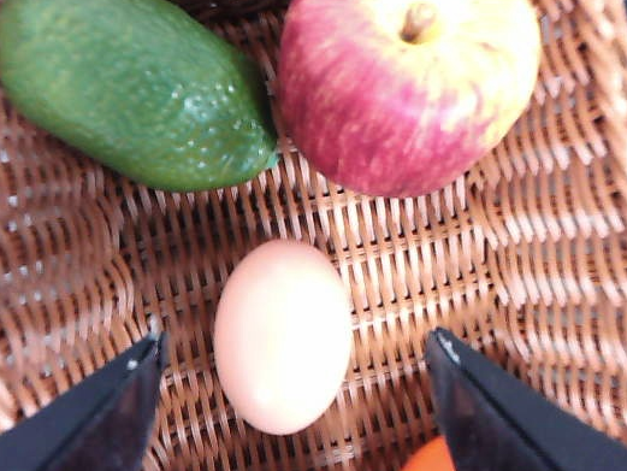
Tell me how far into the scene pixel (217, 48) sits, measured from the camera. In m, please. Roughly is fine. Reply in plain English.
Pixel (217, 48) sits 0.15 m from the camera.
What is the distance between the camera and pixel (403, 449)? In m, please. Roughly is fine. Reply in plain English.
Relative to the camera, pixel (403, 449) sits at a depth of 0.21 m.
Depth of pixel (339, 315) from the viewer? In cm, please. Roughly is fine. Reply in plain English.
The depth of pixel (339, 315) is 17 cm.
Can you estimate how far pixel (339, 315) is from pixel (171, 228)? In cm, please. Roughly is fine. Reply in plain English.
The actual distance between pixel (171, 228) and pixel (339, 315) is close to 7 cm.
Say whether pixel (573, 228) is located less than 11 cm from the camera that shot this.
No.
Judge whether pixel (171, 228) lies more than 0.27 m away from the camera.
No.
